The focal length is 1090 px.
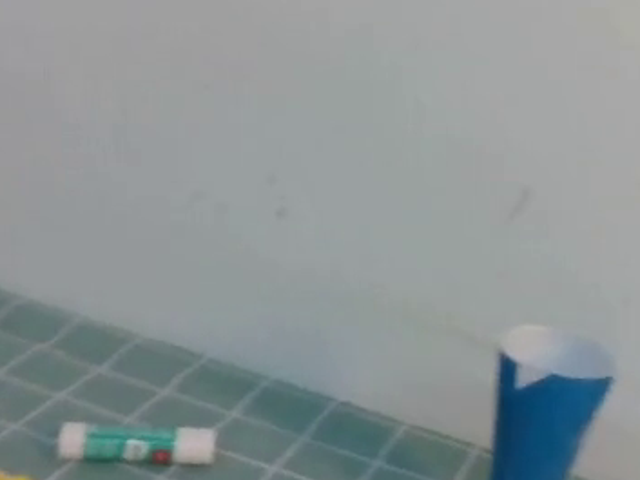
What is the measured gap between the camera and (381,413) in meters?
0.579

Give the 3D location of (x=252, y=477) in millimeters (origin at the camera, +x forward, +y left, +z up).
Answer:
(517, 32, -112)

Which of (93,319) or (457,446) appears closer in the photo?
(457,446)

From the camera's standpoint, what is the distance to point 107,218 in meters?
0.619

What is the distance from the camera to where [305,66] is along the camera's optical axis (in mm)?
546

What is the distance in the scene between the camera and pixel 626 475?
21.38 inches

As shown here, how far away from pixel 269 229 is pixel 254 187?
2.3cm

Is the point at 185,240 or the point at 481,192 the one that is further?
the point at 185,240

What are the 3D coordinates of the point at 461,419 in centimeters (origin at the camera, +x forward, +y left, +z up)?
(56.8, -7.4, -9.4)

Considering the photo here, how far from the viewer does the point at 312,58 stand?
54.3 centimetres

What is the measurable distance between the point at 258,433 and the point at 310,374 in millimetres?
59

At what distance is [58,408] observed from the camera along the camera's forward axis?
1.806ft

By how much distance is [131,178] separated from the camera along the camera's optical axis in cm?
60.5

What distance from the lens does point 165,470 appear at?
0.514 metres

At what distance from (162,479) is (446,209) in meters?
0.187

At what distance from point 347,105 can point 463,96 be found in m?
0.060

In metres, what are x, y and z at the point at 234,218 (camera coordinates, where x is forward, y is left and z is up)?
(0.586, 0.045, 0.012)

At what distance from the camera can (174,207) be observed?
599mm

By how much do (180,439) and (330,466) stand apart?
7.4 cm

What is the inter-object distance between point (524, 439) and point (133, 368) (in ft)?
0.768

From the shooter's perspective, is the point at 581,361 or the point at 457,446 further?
the point at 457,446

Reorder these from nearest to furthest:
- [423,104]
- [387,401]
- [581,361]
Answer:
[581,361]
[423,104]
[387,401]

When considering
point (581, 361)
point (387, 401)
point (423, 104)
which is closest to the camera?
point (581, 361)
